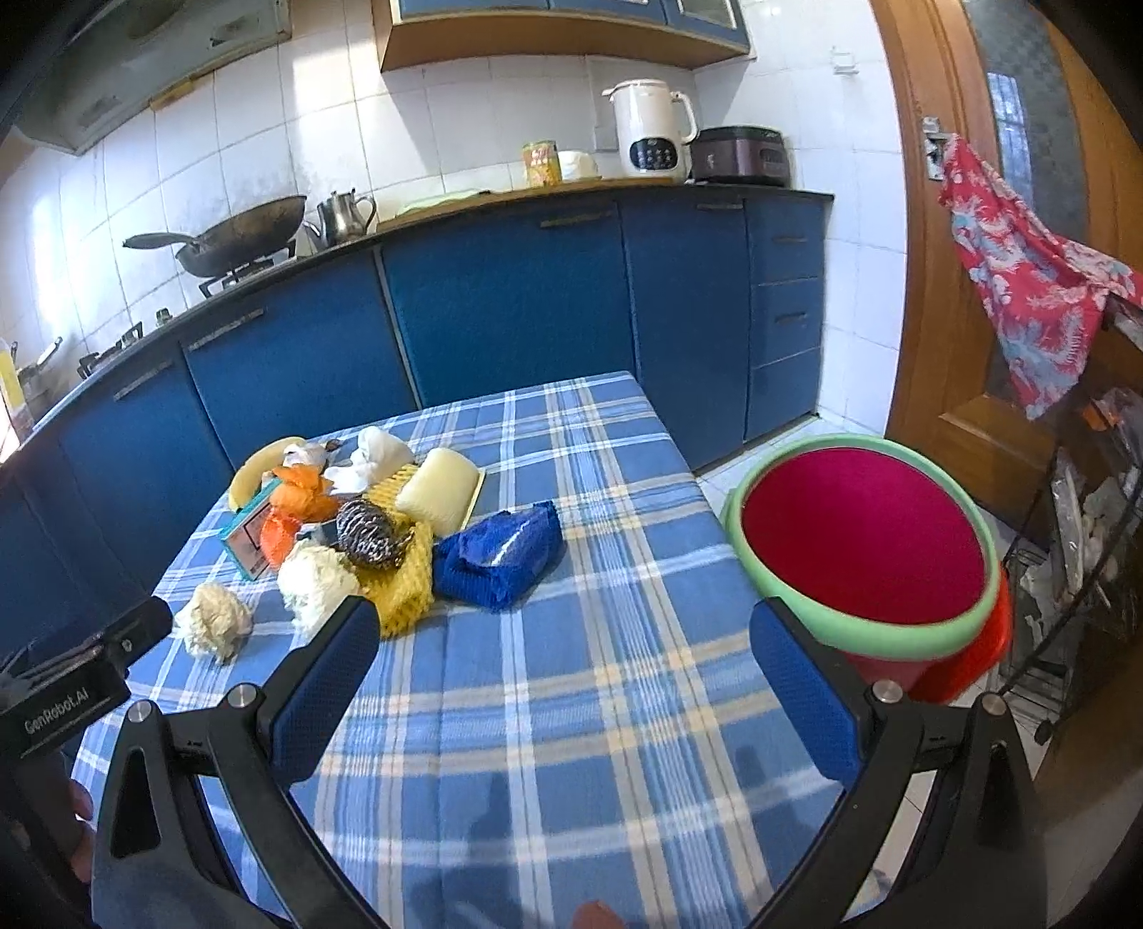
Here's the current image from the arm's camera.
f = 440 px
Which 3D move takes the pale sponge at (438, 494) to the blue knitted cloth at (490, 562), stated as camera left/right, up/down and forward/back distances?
51 mm to the right, 37 mm down and 64 mm back
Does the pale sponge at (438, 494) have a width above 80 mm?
no
